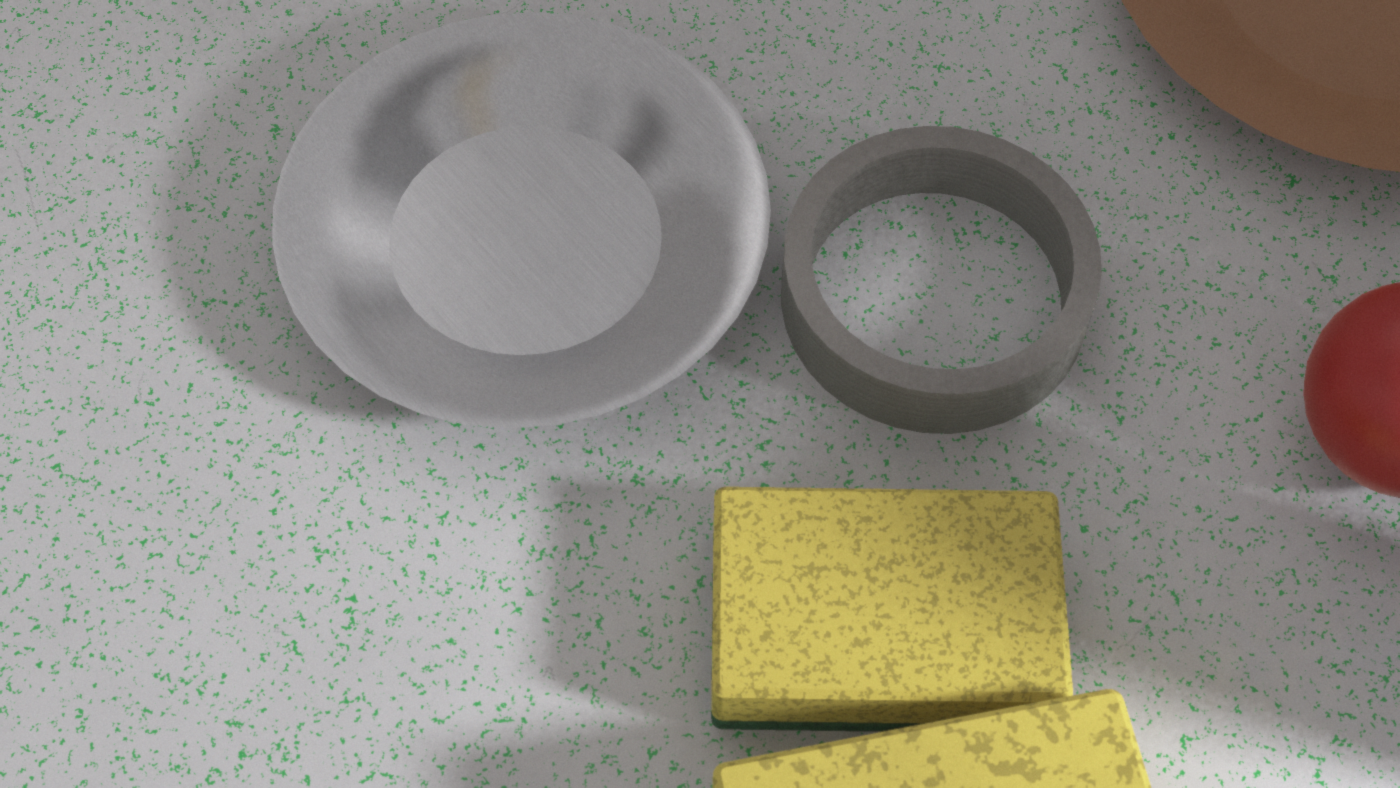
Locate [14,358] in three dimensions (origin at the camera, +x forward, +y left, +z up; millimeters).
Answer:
(612, 201, 10)

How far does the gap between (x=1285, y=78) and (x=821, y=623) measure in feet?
0.81

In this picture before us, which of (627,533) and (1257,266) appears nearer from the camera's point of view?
(627,533)

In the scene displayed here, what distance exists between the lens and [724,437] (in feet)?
1.97

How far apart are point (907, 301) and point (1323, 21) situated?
173mm

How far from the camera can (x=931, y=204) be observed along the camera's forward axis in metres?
0.64

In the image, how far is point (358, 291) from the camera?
24.05 inches

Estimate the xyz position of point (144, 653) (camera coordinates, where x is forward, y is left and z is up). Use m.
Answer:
(0.567, 0.151, -0.071)

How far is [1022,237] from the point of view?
0.63 meters

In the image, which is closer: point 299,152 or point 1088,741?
point 1088,741

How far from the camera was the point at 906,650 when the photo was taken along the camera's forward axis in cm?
54.0

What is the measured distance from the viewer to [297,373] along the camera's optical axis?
2.000 feet

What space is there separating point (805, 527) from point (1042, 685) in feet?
0.24

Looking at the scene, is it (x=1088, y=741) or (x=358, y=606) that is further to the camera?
(x=358, y=606)

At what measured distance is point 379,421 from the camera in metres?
0.60

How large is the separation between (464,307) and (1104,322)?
190mm

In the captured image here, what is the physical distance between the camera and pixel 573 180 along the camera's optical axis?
63.8cm
